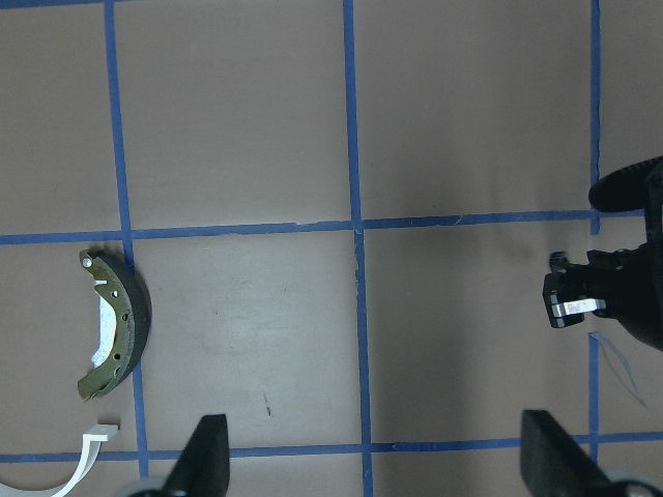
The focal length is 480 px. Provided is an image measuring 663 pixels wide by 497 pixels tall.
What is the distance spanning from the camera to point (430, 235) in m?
0.496

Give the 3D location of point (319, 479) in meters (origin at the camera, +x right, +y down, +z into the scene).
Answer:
(-0.016, 0.249, 0.520)

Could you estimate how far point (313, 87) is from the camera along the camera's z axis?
1.589 ft

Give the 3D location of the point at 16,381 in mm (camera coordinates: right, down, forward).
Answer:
(-343, 141, 516)

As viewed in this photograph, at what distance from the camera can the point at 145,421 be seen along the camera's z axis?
51.7 cm

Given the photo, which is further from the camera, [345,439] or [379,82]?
[345,439]

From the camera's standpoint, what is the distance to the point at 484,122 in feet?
1.590

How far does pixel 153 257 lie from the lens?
0.502 metres

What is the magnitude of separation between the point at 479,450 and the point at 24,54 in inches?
24.69

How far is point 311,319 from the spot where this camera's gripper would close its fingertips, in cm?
34.7

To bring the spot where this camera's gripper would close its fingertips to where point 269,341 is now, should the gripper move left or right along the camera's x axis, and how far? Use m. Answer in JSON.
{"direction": "left", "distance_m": 0.080}

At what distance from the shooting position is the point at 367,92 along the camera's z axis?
48.4cm

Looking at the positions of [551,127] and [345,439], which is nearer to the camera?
[551,127]

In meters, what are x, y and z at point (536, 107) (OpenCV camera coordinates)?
(0.203, -0.144, 0.483)

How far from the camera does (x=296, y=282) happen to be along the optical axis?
0.502 metres

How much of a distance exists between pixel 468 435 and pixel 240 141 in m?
0.391

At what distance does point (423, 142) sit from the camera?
1.599 feet

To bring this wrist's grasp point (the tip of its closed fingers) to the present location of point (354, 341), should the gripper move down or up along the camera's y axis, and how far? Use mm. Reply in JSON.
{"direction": "down", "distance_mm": 38}

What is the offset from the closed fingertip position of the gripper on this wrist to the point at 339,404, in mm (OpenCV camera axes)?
(-7, 107, 352)

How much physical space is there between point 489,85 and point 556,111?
2.87 inches

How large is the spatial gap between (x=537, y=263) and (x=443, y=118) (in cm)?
17.7

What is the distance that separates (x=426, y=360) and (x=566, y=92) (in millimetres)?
307

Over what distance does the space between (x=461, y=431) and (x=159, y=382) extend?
1.073 ft

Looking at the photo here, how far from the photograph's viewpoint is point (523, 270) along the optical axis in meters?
0.497
